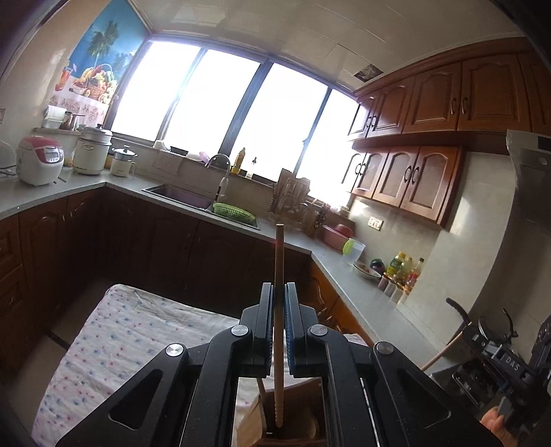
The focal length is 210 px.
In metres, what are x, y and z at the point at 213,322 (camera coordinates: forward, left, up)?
(0.506, 0.170, -0.227)

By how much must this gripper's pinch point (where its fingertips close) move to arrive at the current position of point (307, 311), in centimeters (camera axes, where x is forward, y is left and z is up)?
(-3.5, -1.4, -0.1)

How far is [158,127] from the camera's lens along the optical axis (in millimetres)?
1665

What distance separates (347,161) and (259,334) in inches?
80.84

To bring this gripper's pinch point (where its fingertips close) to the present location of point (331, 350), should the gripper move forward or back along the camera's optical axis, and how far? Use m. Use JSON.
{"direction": "back", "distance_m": 0.064}

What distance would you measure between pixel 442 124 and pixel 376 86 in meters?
1.02

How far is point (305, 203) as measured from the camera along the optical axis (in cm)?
186.4

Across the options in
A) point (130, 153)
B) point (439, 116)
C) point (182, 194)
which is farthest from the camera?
point (182, 194)

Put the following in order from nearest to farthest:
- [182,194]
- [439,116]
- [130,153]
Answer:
[439,116] < [130,153] < [182,194]

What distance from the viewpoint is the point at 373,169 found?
155.1cm

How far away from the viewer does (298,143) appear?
1.83 metres

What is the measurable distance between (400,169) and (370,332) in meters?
1.11

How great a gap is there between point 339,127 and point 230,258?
1.60 metres

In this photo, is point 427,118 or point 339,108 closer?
point 427,118

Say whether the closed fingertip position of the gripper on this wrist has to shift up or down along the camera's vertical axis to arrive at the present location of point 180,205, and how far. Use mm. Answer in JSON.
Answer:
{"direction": "up", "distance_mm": 220}

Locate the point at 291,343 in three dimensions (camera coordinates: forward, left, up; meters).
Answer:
(0.077, -0.005, -0.043)

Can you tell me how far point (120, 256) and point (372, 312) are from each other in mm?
1601

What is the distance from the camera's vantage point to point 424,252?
1198 mm

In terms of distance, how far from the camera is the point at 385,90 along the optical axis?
1.34 m

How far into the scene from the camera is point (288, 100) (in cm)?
170.4

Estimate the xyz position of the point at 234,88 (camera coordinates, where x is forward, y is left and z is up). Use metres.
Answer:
(1.650, 0.428, 1.411)

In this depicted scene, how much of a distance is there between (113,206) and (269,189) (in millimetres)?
1304

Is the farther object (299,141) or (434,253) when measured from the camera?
(299,141)

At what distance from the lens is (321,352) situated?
0.07 m

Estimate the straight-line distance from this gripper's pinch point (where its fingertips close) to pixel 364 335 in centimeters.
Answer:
71.7

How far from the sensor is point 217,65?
5.087 ft

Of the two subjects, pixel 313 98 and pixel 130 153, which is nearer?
pixel 130 153
